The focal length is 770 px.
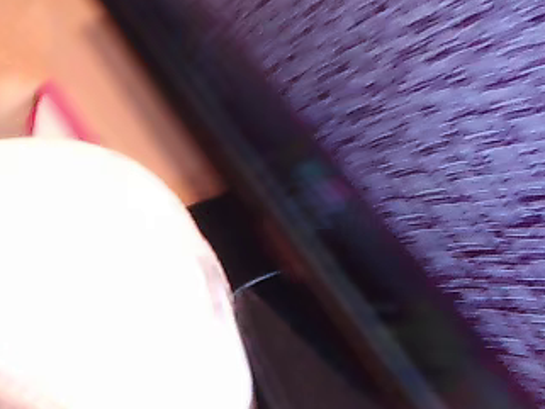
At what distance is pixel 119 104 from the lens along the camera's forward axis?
0.391m

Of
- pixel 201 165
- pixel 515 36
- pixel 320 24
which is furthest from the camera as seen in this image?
pixel 201 165

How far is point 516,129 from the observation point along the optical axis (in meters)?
0.255

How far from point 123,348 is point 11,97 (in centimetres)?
30.9

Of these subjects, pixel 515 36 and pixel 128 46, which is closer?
pixel 515 36

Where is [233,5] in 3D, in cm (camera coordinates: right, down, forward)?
(-1.7, -9.0, 34.3)

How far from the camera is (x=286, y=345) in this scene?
111 mm

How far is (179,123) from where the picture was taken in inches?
15.54

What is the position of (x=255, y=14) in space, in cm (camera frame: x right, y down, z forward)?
(-0.7, -8.3, 33.3)

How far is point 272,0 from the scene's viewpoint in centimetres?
32.3

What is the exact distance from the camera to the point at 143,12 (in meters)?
0.397

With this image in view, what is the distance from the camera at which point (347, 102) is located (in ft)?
1.000

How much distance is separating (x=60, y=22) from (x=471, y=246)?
0.254 metres

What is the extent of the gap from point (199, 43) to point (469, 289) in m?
0.172

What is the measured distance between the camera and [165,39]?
388 mm

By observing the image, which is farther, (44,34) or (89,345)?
(44,34)

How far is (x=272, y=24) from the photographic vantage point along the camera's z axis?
327 mm

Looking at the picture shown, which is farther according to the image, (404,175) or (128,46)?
(128,46)

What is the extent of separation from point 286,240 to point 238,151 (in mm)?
48

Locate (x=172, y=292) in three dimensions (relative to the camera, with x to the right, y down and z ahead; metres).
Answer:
(-0.011, 0.010, 0.088)

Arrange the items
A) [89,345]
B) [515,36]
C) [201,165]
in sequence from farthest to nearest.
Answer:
[201,165] > [515,36] > [89,345]

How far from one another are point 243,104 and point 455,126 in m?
0.113

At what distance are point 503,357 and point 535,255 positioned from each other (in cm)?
4.1
